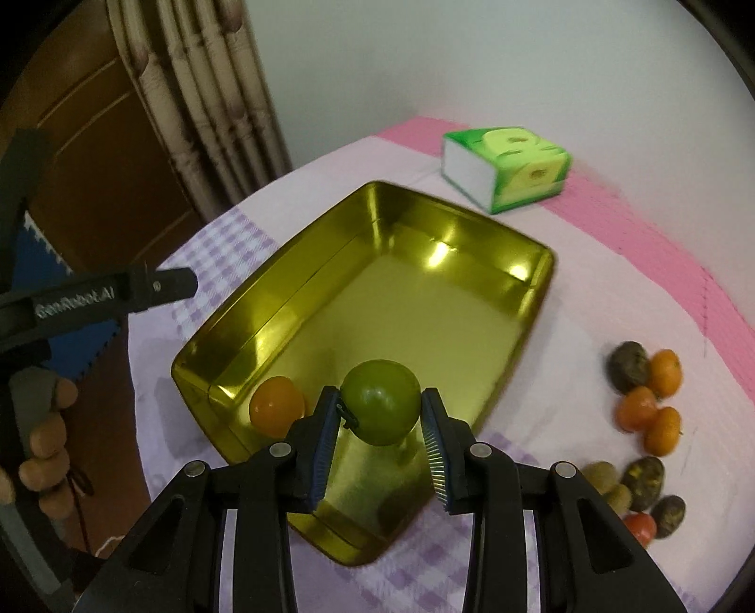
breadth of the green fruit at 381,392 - 28mm
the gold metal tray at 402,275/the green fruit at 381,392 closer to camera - the green fruit
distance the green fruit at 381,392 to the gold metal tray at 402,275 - 149mm
